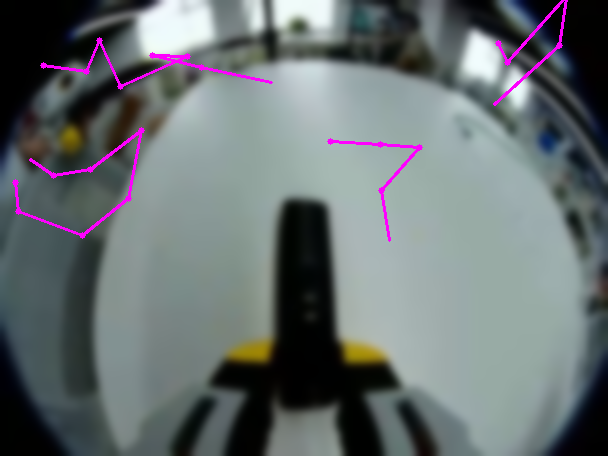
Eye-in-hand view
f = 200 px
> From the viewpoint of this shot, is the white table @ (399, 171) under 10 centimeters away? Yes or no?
No
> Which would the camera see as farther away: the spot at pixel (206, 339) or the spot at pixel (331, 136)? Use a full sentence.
Between the spot at pixel (206, 339) and the spot at pixel (331, 136), the object deeper in the scene is the spot at pixel (331, 136).
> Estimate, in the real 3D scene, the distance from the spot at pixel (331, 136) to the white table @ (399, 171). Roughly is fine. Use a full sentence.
The real-world distance between the spot at pixel (331, 136) and the white table @ (399, 171) is approximately 10 centimeters.
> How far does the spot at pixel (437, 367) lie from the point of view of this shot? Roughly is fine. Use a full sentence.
The estimated depth of the spot at pixel (437, 367) from the camera is 11 centimeters.
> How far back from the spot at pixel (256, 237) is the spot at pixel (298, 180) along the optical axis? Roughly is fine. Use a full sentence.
From the camera, the spot at pixel (298, 180) is more distant than the spot at pixel (256, 237) by 3 centimeters.
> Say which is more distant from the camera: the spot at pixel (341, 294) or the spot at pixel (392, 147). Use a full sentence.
Measured from the camera, the farther of the spot at pixel (341, 294) and the spot at pixel (392, 147) is the spot at pixel (392, 147).
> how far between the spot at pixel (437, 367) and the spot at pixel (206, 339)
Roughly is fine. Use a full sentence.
The direct distance between the spot at pixel (437, 367) and the spot at pixel (206, 339) works out to 18 centimeters.
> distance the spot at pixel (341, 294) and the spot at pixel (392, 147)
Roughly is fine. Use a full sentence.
The straight-line distance between the spot at pixel (341, 294) and the spot at pixel (392, 147) is 20 centimeters.
